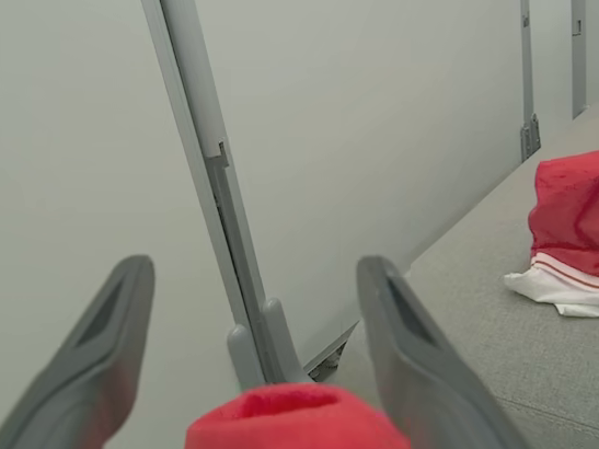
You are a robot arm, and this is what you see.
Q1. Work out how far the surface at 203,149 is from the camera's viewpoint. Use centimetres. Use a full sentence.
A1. The camera's distance to the surface at 203,149 comes out to 71.1 cm.

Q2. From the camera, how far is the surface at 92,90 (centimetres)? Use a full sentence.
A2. From where the picture was taken, the surface at 92,90 is about 57.7 cm away.

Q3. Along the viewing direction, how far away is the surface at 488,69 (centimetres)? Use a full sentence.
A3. Looking through the camera, the surface at 488,69 is about 133.1 cm away.

